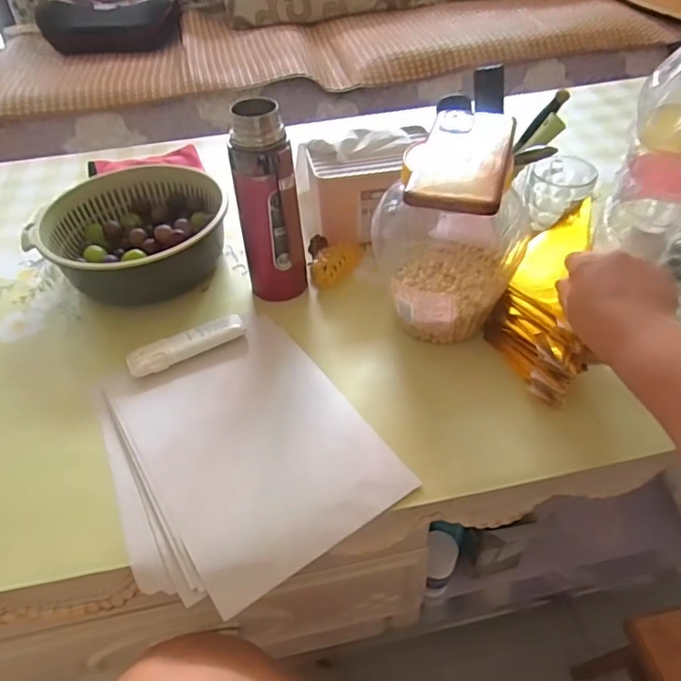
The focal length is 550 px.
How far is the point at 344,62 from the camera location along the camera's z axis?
1.433 meters

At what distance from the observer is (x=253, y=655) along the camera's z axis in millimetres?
448

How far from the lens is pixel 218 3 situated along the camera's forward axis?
1786mm

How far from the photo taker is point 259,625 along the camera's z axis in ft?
2.084

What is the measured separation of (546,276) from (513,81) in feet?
3.667

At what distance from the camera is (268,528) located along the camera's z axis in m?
0.450

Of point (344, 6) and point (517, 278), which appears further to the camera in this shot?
point (344, 6)

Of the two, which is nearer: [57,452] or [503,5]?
[57,452]

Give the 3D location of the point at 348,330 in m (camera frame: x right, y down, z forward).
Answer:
(0.009, -0.012, 0.614)

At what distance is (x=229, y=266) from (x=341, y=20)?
132.1 centimetres

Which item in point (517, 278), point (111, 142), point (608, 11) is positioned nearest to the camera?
point (517, 278)

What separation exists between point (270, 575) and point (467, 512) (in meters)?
0.184

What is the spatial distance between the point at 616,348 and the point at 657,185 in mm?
313

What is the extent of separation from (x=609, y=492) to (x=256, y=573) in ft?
1.085

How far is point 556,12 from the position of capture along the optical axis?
158.5 centimetres

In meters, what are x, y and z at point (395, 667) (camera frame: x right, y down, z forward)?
(0.100, 0.594, 0.993)

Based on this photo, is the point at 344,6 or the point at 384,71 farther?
the point at 344,6

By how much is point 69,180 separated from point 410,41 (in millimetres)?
1036

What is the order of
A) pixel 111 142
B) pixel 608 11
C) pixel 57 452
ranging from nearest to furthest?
pixel 57 452 → pixel 111 142 → pixel 608 11

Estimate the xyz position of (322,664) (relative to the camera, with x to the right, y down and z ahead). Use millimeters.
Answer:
(-25, 460, 778)

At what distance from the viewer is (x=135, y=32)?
4.839 feet

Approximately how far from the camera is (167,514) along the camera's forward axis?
45.5cm

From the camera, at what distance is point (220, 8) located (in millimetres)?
1748
